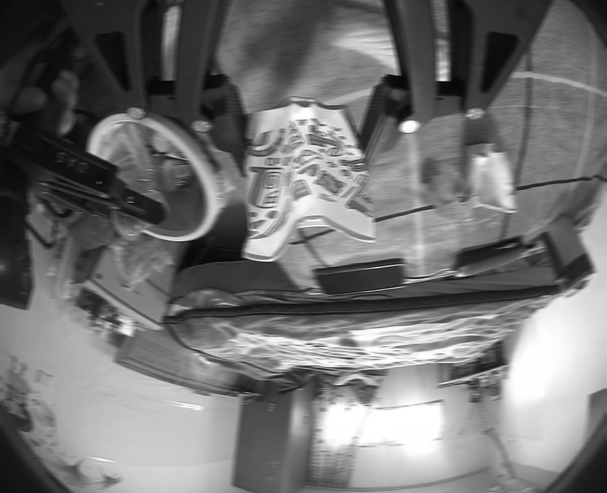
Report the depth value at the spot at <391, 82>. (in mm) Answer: 61mm
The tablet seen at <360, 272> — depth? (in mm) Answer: 377mm
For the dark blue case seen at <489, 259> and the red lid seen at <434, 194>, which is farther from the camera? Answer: The dark blue case
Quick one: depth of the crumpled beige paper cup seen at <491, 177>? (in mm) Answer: 182mm
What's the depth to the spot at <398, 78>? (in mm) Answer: 61mm
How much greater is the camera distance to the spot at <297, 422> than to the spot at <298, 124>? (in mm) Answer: 1577mm
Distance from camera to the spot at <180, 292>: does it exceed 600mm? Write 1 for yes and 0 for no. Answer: 1
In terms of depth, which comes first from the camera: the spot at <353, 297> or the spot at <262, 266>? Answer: The spot at <353, 297>
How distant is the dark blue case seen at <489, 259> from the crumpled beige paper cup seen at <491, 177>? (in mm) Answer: 191mm
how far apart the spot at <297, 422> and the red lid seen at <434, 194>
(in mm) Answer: 2364mm
